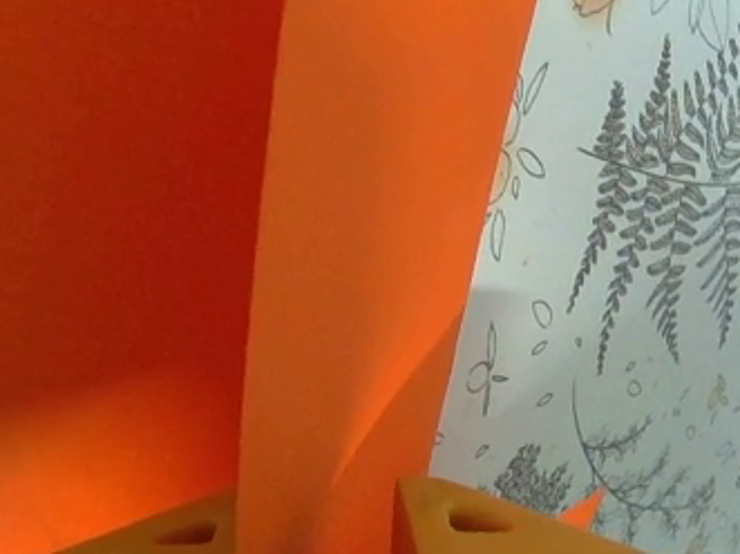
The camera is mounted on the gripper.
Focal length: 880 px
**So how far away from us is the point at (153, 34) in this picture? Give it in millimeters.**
86

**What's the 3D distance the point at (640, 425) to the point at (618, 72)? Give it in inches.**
4.2

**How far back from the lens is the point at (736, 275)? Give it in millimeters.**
258

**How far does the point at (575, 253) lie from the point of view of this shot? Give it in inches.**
7.3

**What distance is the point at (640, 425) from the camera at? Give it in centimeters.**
24.2

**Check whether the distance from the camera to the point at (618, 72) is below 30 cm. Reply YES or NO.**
YES.

